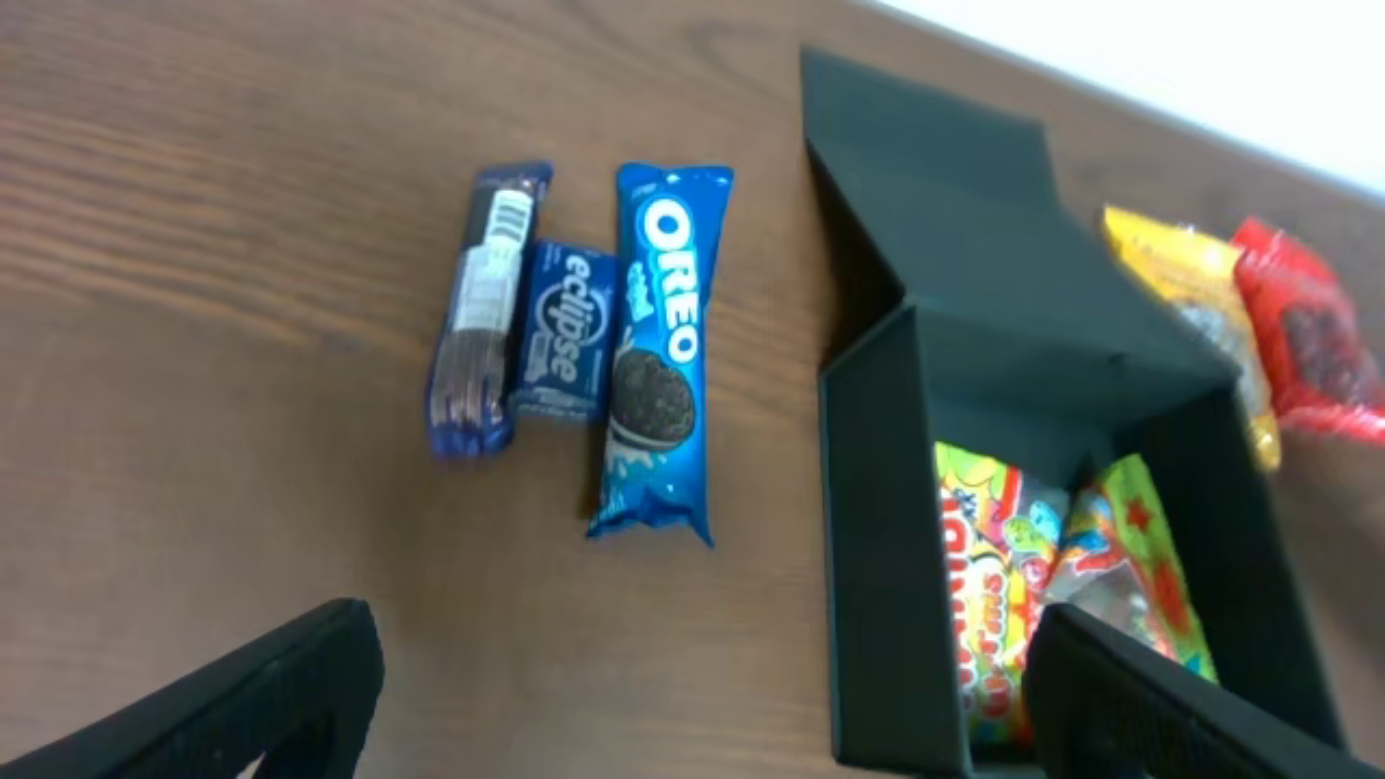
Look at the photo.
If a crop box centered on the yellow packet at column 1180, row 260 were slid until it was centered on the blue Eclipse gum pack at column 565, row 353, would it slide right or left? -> left
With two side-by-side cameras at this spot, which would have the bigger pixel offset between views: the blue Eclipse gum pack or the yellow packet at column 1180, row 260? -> the blue Eclipse gum pack
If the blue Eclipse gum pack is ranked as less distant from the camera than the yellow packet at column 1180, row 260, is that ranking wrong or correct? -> correct
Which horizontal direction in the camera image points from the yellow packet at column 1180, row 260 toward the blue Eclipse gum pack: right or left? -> left
